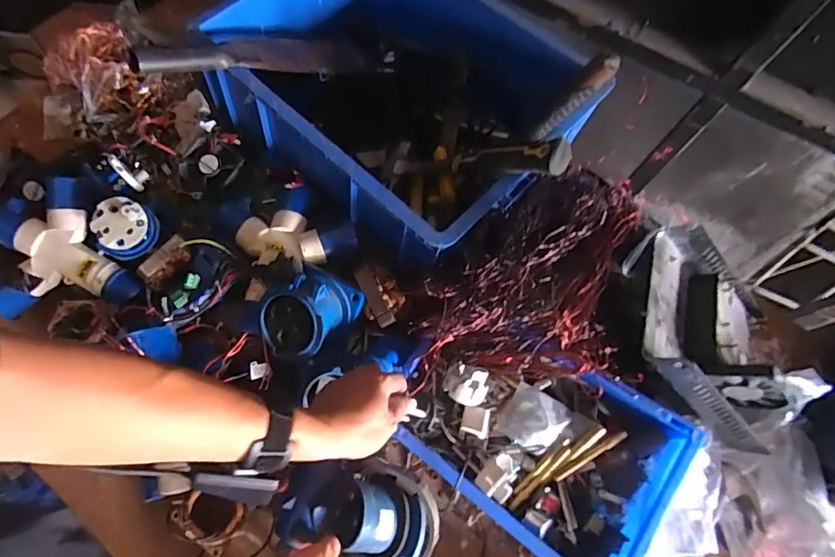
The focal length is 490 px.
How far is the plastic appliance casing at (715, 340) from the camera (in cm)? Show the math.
Edge pixels: (649, 269), (769, 445)
Physical size ≈ 24.9 cm
Apparent size = √((769 − 649)² + (445 − 269)²) = 213 px
Distance from the camera = focal length × physical size ÷ apparent size = 490 × 24.9 ÷ 213 = 57.3 cm
